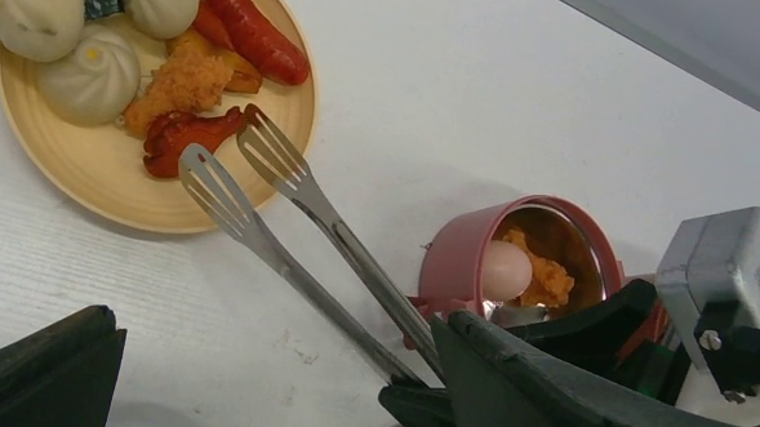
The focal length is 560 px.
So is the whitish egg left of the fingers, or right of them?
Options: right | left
right
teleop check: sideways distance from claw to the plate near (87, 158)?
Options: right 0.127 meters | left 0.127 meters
left 0.127 meters
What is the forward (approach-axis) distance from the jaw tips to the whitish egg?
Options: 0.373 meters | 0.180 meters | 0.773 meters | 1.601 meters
0.180 meters
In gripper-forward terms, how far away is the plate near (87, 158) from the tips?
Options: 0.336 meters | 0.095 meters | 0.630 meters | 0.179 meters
0.179 meters
